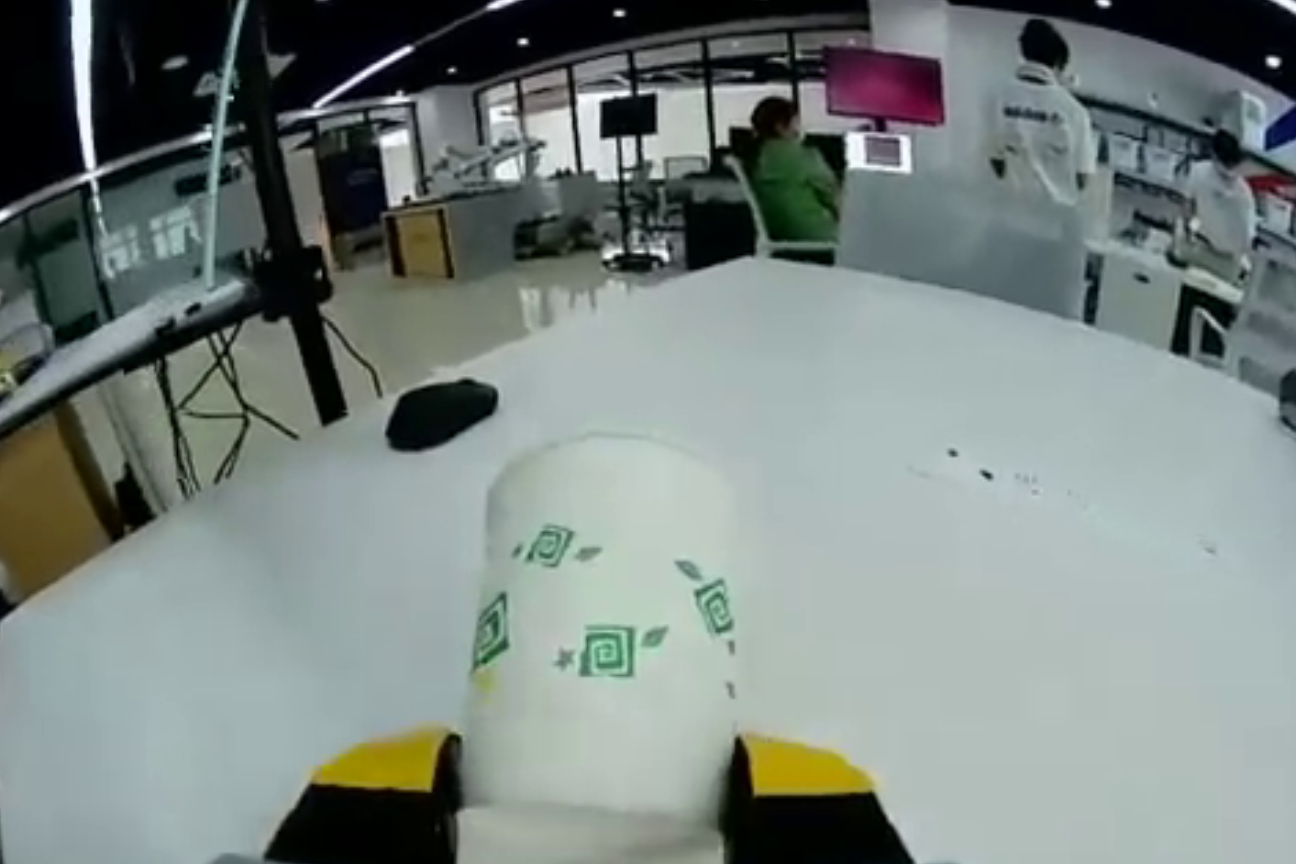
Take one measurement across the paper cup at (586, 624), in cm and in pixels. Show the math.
True size: about 5.2 cm
Endpoints: (481, 614), (736, 639)
Size in the image = sqrt((736 - 481)^2 + (639 - 614)^2) = 256 px
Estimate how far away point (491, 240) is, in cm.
463.1
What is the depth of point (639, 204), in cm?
469.3
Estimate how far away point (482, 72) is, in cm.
508.5
